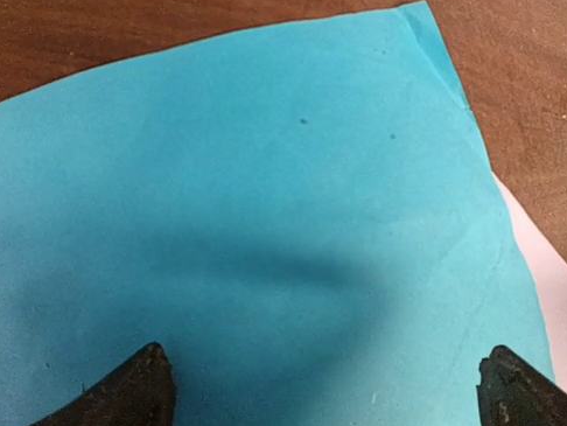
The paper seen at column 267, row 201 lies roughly 5cm from the fingertips.
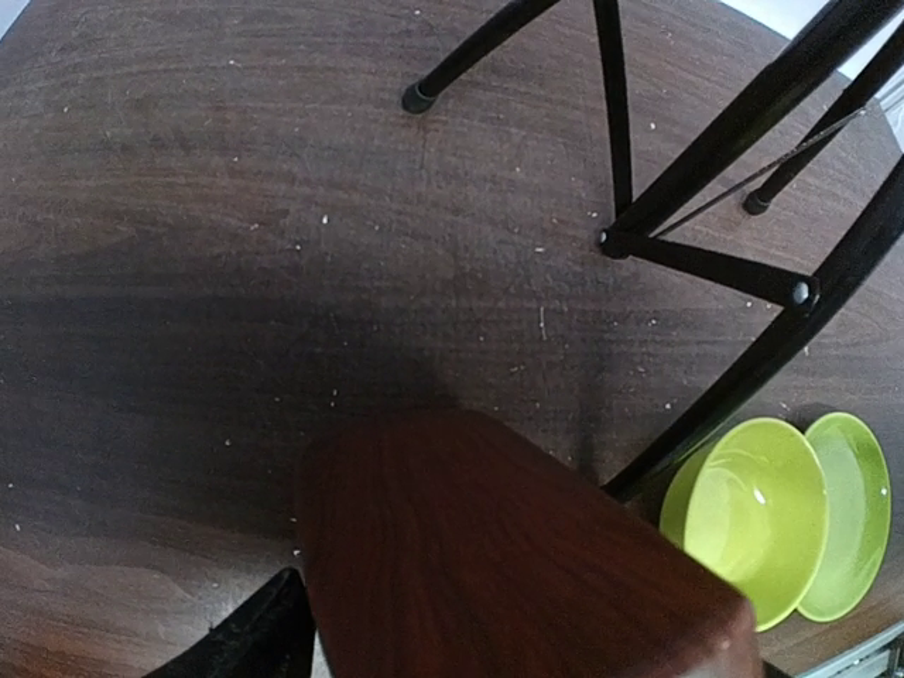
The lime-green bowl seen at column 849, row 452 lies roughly 35cm from the fingertips.
